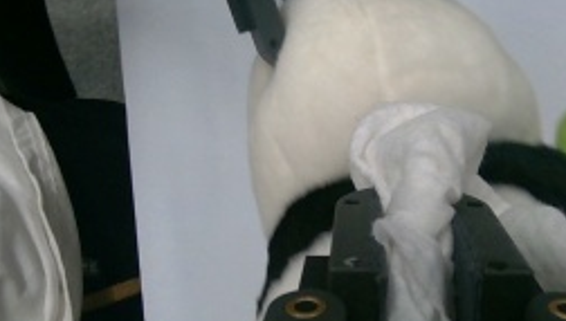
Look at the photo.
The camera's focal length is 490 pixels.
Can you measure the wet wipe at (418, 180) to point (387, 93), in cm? 5.5 cm
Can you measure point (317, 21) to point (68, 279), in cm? 26.4 cm
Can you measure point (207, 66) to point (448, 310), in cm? 28.9 cm
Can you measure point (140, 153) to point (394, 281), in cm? 25.3 cm
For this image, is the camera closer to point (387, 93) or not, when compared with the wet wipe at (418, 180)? no
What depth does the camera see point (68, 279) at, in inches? 13.3 in
